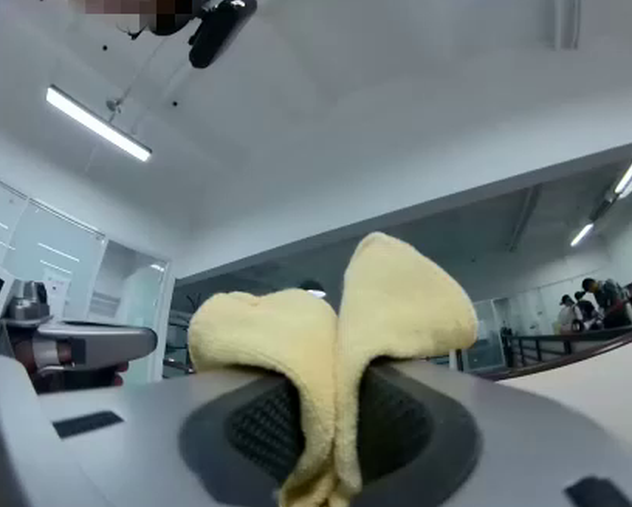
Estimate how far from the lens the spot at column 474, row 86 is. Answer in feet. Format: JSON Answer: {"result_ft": 5.0}
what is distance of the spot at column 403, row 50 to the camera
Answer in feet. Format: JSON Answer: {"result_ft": 5.9}
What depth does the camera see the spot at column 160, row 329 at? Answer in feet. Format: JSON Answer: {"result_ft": 8.7}
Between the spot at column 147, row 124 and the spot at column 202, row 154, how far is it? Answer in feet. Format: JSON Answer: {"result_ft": 2.7}
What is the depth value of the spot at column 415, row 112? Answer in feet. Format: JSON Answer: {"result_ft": 6.0}
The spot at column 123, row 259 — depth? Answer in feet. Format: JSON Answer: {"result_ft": 8.1}
